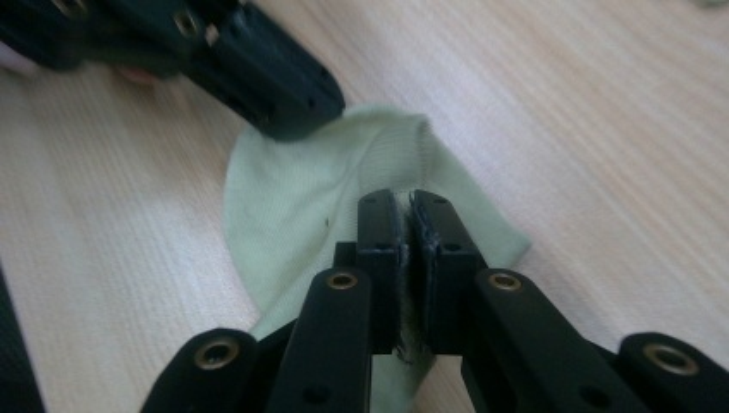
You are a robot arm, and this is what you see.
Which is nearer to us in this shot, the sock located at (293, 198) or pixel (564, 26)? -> The sock located at (293, 198)
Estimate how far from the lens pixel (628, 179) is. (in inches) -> 5.0 inches
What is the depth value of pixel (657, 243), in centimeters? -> 11.9 centimeters
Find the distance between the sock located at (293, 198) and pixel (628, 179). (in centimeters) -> 11.3 centimeters
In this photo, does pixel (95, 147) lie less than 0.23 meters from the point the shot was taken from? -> Yep
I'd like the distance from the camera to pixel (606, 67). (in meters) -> 0.142 meters
